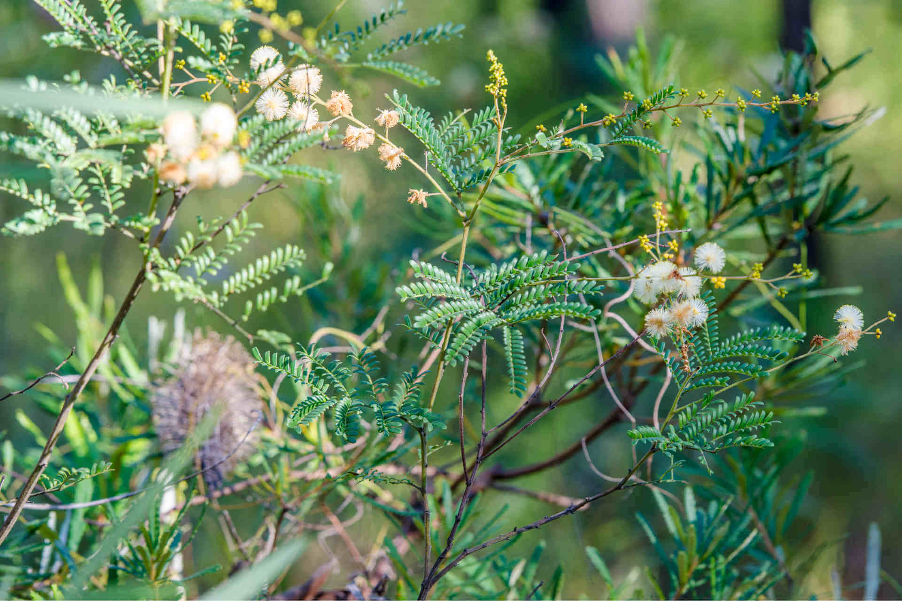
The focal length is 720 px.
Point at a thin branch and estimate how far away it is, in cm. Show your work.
Pixel: (547, 517)
Edge pixels: (420, 595), (655, 450)
Span in pixels = sqrt((655 - 420)^2 + (595 - 450)^2) = 276 px
Actual span: about 8.6 cm
Distance from the camera = focal length * actual span / span in pixels = 720 * 8.6 / 276 = 22.4 cm
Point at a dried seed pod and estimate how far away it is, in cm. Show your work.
Pixel: (206, 395)
Edge pixels: (210, 332), (210, 489)
Span in pixels = 489 - 332 = 157 px
Actual span: about 7.7 cm
Distance from the camera = focal length * actual span / span in pixels = 720 * 7.7 / 157 = 35.3 cm
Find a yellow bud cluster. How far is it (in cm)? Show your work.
Pixel: (497, 79)
Edge pixels: (491, 50), (505, 110)
Span in pixels = sqrt((505 - 491)^2 + (110 - 50)^2) = 62 px
Actual span: about 1.9 cm
Distance from the camera = focal length * actual span / span in pixels = 720 * 1.9 / 62 = 22.1 cm
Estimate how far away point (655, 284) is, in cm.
22.7
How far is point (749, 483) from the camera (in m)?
0.376
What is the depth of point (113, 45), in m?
0.229
